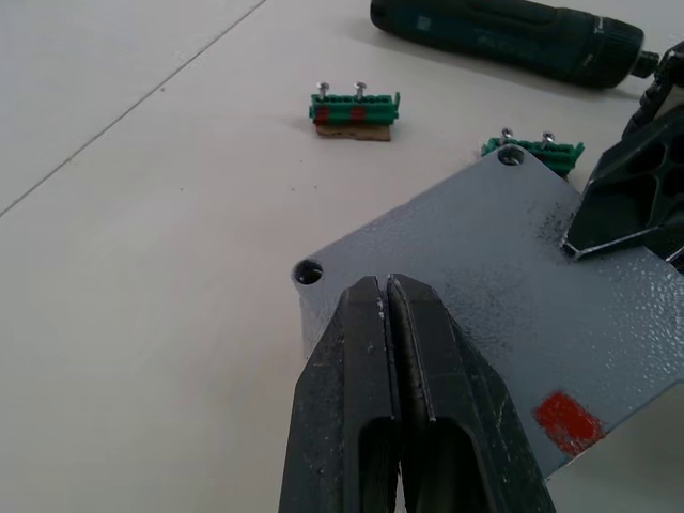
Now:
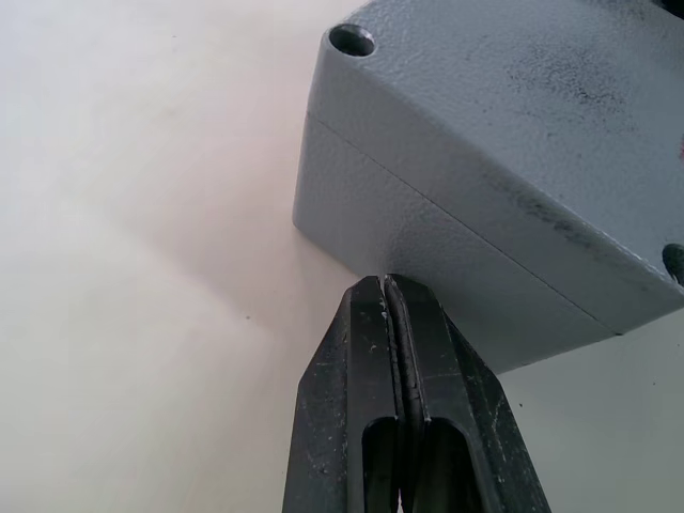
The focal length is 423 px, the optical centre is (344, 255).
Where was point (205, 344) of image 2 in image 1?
out of view
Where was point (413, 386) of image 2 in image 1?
on the gripper
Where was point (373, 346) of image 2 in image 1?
on the gripper
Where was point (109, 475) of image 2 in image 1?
out of view
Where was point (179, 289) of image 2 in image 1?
out of view
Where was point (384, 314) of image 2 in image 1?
on the gripper
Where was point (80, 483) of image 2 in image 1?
out of view
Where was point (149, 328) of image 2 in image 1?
out of view
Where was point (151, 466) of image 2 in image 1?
out of view
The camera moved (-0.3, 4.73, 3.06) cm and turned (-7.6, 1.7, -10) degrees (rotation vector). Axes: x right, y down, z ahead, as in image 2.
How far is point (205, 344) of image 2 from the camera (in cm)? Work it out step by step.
In image 1: out of view, so can't triangulate
Estimated depth ≈ 9.6 cm
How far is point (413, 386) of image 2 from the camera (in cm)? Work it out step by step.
In image 1: it moves with the camera, so can't triangulate
Estimated depth ≈ 6.1 cm
